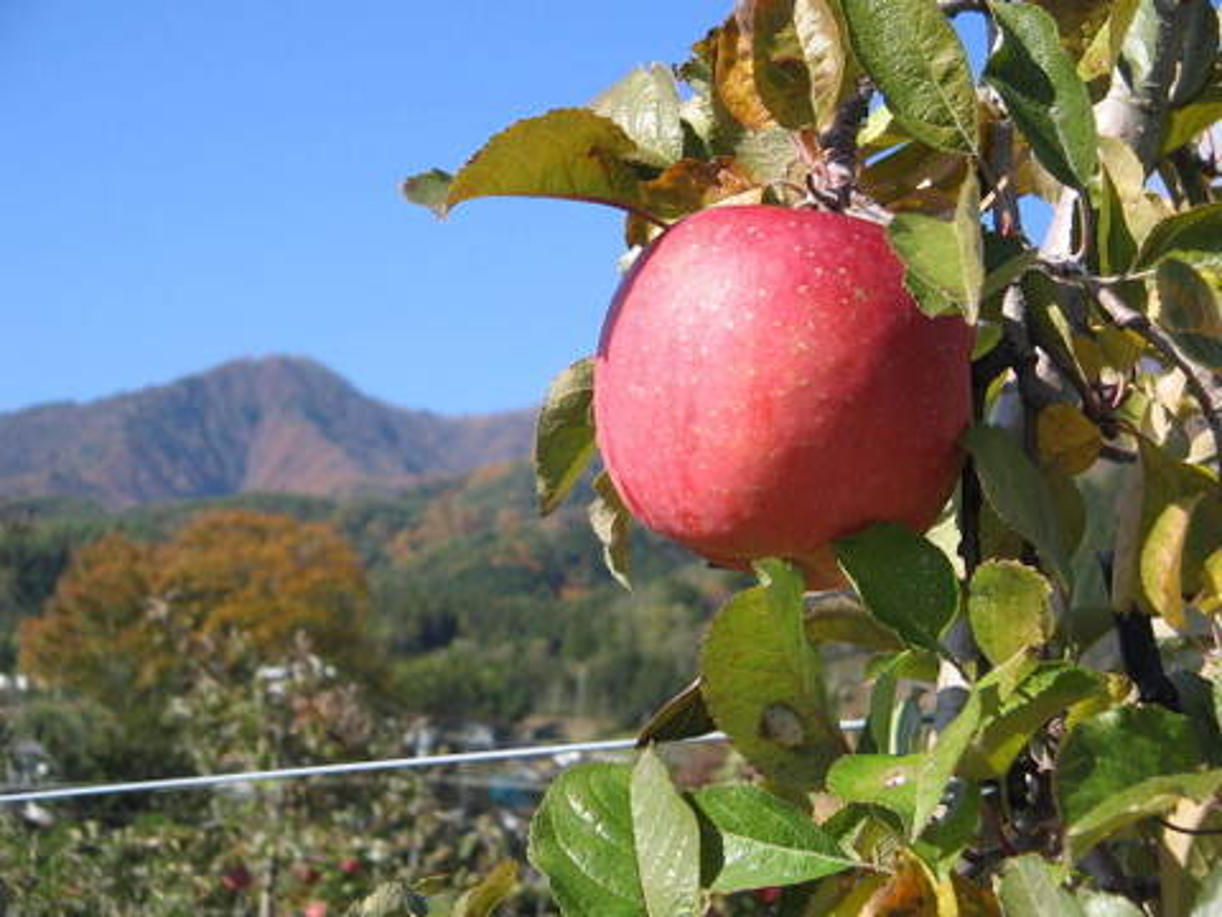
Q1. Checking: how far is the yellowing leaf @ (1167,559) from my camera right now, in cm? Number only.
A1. 57.6

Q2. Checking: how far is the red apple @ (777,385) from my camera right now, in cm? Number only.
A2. 57.4

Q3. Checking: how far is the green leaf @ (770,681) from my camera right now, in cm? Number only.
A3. 58.4

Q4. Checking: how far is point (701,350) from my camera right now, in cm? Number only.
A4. 58.5

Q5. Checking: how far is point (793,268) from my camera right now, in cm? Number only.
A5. 58.1

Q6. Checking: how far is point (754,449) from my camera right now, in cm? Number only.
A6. 57.8

